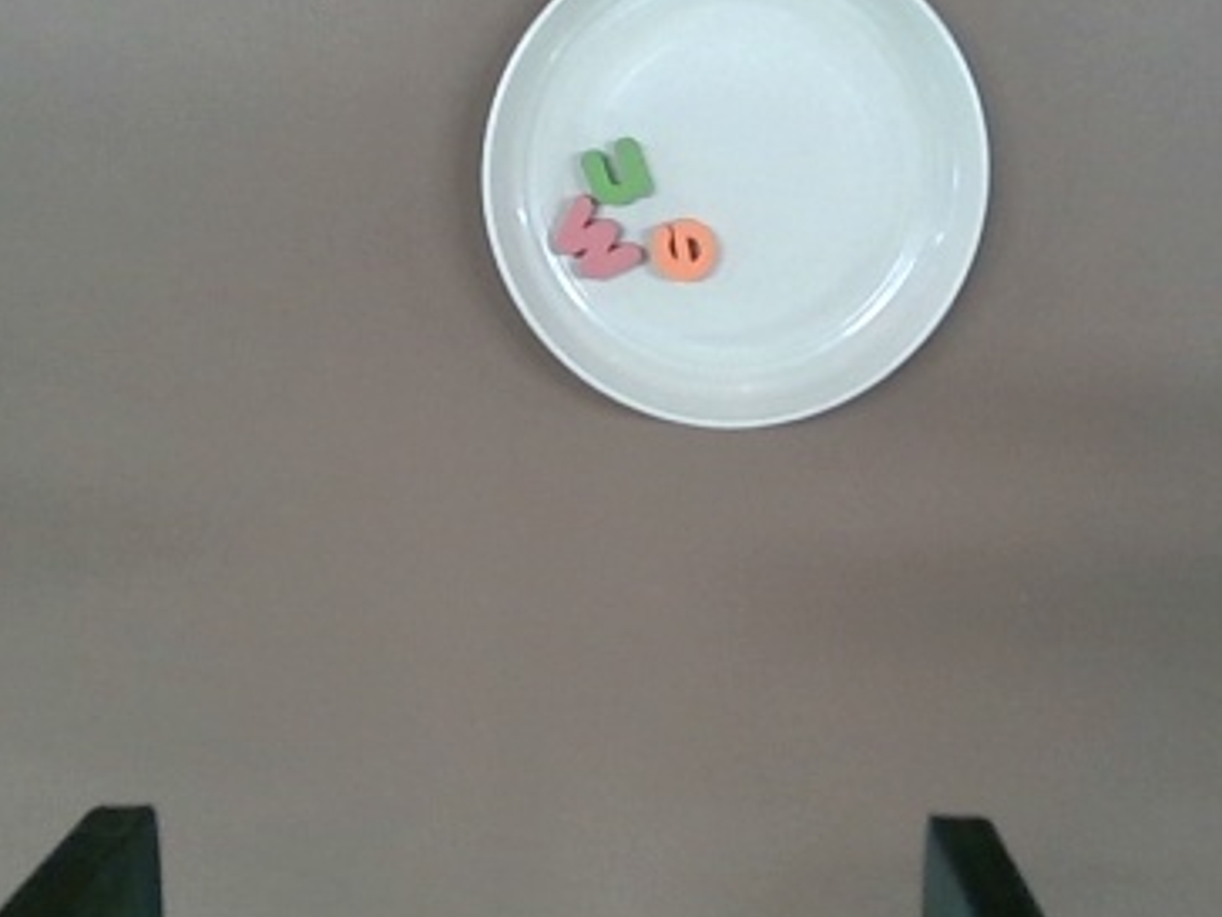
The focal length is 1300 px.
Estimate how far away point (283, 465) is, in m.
0.566
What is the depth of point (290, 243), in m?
0.542
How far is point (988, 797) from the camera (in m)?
0.600
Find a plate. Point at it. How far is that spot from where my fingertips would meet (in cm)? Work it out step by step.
Where the fingertips would meet: pixel (554, 844), depth: about 16.4 cm
Plate: pixel (790, 89), depth: about 52.0 cm
Forward = object depth - fingertip depth = 52.0 - 16.4 = 35.6 cm
Right of the fingertips: about 7.1 cm
Down from the fingertips: about -17.3 cm
Total distance = sqrt(forward^2 + right^2 + down^2) = sqrt(35.6^2 + 7.1^2 + (-17.3)^2) = 40.2 cm
